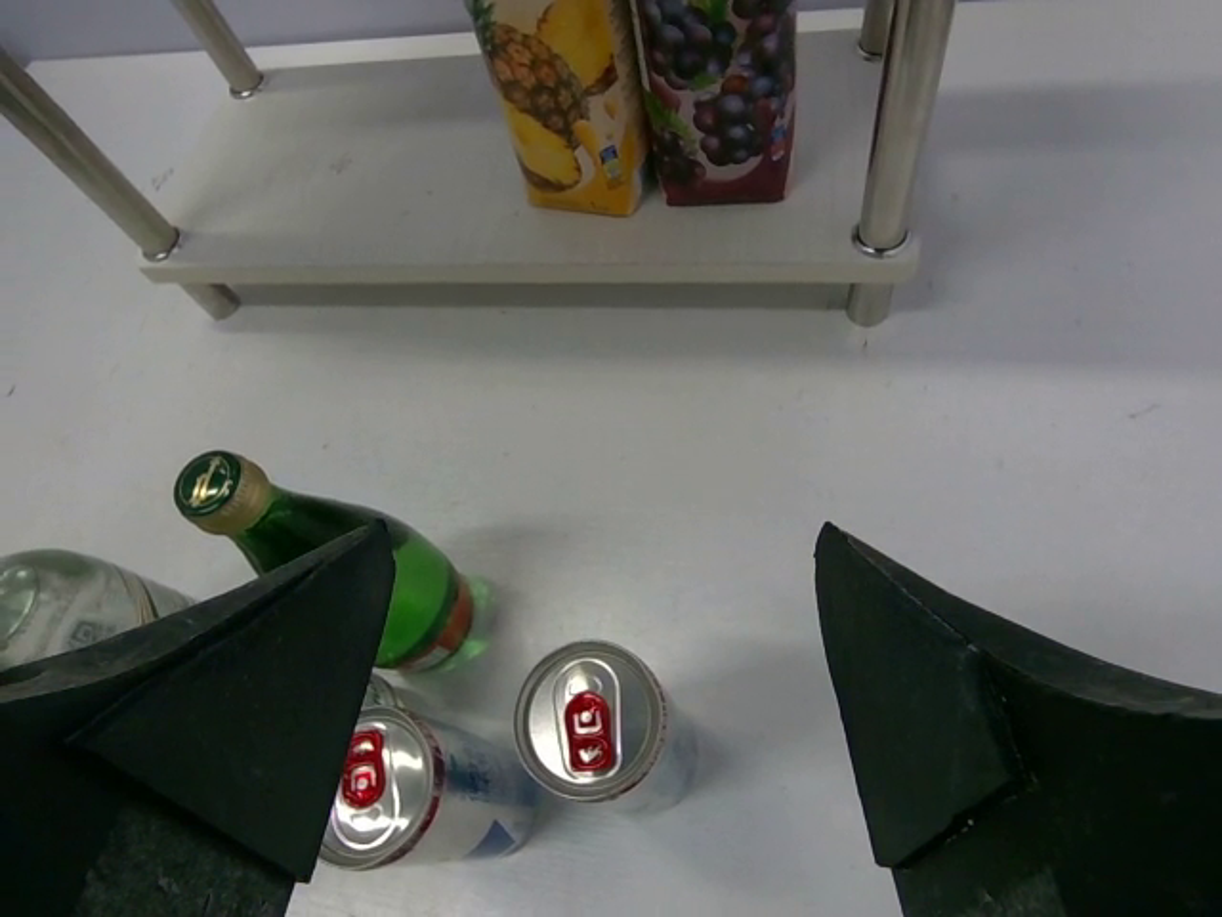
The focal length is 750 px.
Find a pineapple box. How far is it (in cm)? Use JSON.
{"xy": [562, 56], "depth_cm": 35.2}
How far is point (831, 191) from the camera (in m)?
0.425
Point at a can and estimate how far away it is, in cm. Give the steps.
Location: (600, 734)
Edge pixels: (606, 642), (606, 803)
Apparent size = 803 - 642 = 161 px
True size: about 5.1 cm
Depth = focal length * true size / apparent size = 750 * 5.1 / 161 = 23.8 cm
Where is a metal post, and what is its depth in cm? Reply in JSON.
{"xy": [222, 42], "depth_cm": 53.4}
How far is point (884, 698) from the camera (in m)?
0.105
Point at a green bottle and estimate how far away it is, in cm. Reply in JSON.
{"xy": [226, 495], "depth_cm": 25.2}
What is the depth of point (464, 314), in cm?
51.5
